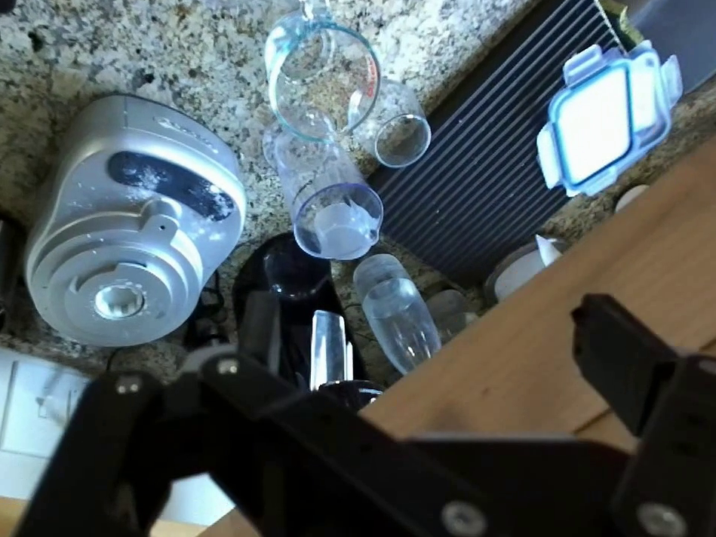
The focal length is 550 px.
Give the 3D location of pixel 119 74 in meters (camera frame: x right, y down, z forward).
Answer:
(-0.259, -0.212, 0.589)

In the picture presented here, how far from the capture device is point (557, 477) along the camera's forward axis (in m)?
0.089

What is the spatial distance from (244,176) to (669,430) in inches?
26.53

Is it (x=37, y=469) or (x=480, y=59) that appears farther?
(x=480, y=59)

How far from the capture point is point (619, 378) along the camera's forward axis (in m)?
0.141

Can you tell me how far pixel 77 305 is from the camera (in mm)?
558

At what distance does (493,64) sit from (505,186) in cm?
19.5

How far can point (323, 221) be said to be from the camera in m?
0.586

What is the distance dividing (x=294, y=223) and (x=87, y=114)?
9.51 inches

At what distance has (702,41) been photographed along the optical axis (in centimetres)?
83.4

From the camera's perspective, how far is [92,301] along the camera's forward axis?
0.561 meters

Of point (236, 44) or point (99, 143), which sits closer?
point (99, 143)

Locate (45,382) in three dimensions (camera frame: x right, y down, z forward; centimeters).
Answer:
(-38.3, 14.0, 65.8)

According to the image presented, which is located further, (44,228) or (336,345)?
(336,345)

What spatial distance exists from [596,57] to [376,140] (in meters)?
0.334

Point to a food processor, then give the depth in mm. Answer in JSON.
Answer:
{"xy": [136, 222], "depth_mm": 546}

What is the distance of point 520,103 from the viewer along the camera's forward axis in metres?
0.753

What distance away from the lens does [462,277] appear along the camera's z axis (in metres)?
0.951
